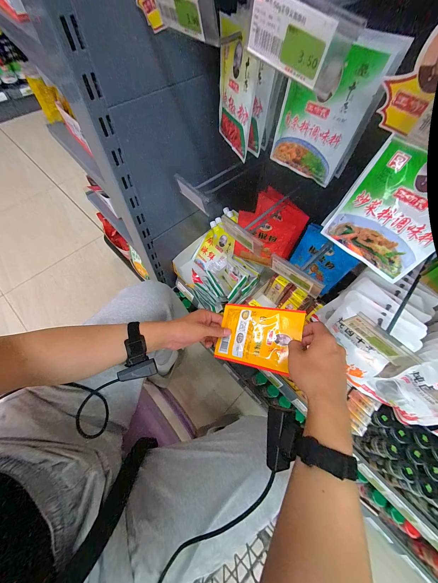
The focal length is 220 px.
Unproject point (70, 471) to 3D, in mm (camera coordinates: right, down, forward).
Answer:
(-235, 284, 347)

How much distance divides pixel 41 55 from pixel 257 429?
2.649 ft

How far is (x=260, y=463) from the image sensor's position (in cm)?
36.5

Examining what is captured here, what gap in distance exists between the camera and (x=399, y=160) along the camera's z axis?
0.22 m

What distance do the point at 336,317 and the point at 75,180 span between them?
6.098 ft

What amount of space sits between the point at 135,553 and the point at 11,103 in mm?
2513

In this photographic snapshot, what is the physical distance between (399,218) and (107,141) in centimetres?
44.5

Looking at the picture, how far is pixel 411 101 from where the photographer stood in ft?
0.52

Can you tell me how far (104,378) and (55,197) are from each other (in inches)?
60.35

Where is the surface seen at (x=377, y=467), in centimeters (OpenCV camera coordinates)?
(38.7, 43.0, 53.5)

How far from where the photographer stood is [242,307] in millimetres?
466

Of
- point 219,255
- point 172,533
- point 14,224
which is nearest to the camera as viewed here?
point 172,533

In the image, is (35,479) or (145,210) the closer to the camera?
(35,479)

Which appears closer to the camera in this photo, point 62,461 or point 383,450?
point 62,461

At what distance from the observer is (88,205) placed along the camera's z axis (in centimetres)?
142.2

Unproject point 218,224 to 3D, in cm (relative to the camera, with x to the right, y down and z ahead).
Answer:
(-0.3, -22.3, 73.1)

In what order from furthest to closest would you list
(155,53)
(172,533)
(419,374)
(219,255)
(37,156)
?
(37,156)
(219,255)
(155,53)
(419,374)
(172,533)

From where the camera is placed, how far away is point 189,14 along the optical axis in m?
0.23

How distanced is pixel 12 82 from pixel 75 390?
2276 mm

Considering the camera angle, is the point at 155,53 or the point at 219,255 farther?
the point at 219,255

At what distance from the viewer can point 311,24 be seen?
0.17 meters

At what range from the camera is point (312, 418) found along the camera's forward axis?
0.865ft

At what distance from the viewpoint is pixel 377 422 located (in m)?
0.52
